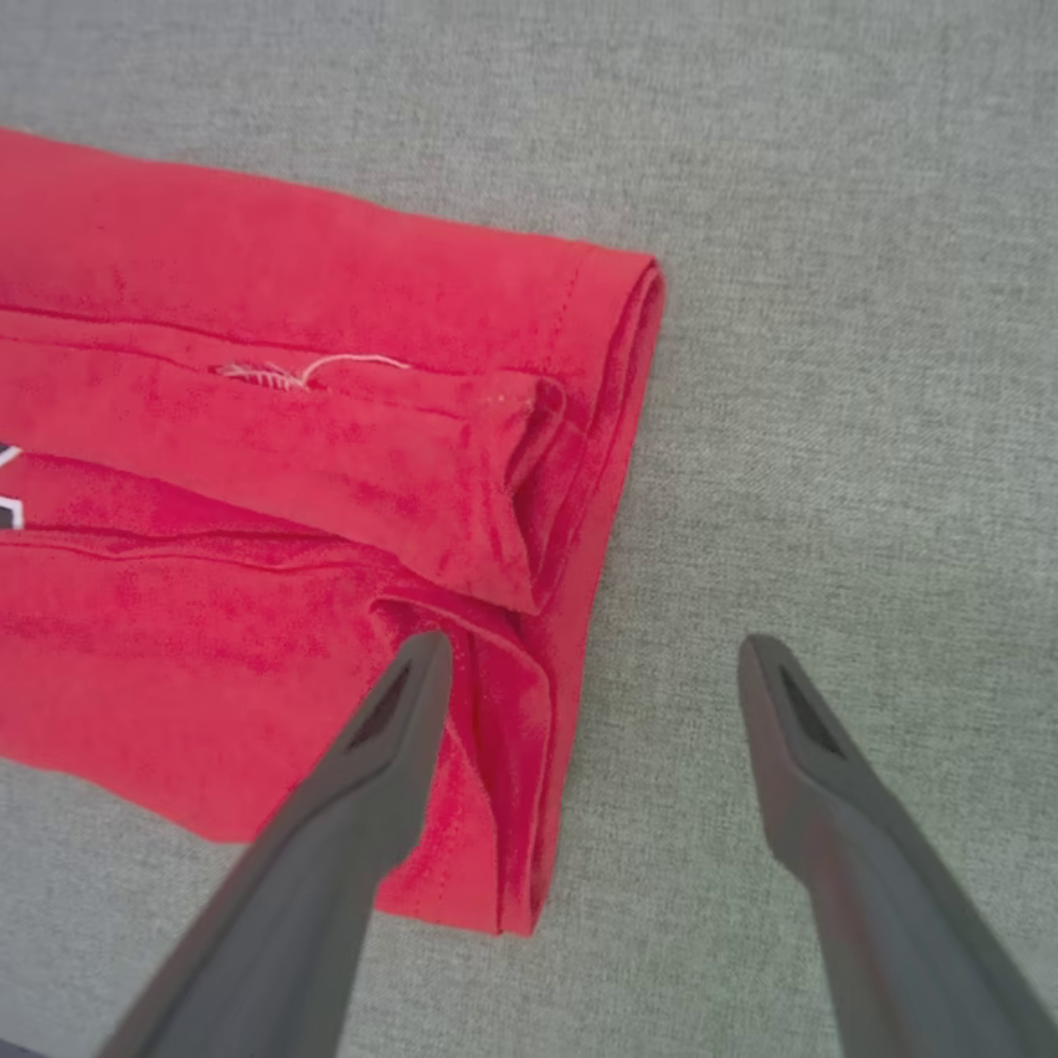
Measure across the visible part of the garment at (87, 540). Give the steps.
Real size ≈ 13.8 cm
Endpoints: (43, 766), (162, 165)
Apparent size = √((162 − 43)² + (766 − 165)²) = 613 px
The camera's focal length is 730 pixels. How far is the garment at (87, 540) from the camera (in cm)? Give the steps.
Depth = focal length × real size ÷ apparent size = 730 × 13.8 ÷ 613 = 16.4 cm
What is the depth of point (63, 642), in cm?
16.2
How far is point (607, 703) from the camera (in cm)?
15.0
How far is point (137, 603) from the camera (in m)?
0.158
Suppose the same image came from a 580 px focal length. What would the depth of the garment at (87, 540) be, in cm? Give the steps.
Depth = focal length × real size ÷ apparent size = 580 × 13.8 ÷ 613 = 13.1 cm
